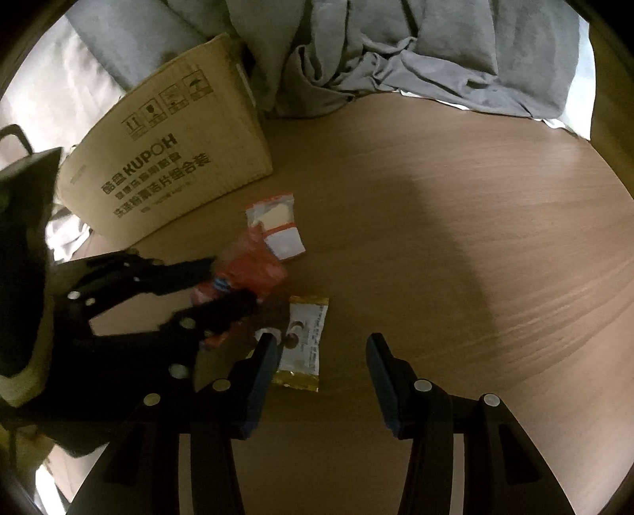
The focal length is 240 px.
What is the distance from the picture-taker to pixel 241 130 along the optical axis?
0.173m

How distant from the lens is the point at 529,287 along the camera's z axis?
0.122 metres

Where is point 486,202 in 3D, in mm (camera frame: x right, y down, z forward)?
(135, -57, 160)

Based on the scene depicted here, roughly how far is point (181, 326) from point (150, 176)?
0.171 meters

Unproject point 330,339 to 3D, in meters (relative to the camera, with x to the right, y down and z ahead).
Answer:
(0.006, 0.040, 0.142)

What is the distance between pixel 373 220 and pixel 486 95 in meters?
0.278

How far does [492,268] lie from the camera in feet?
0.447

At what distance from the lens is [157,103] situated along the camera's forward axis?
122 mm

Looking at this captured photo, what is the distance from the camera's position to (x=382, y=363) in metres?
0.087

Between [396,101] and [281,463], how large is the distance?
0.398 meters

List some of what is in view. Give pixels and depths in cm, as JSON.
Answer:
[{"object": "round wooden table", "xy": [476, 238], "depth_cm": 14.9}, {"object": "cardboard box", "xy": [170, 159], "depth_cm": 17.1}, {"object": "white-and-gold packet", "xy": [307, 341], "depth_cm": 13.5}, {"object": "white-and-orange packet", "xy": [277, 222], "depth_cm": 18.3}]

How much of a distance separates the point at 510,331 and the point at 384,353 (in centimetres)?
9.5

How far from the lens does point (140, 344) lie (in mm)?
77

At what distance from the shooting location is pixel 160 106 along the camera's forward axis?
0.126 meters

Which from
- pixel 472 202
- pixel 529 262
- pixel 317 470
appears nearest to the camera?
pixel 317 470

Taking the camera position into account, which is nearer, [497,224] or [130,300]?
[497,224]

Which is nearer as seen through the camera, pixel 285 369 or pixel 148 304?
pixel 285 369

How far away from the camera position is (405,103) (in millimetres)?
256
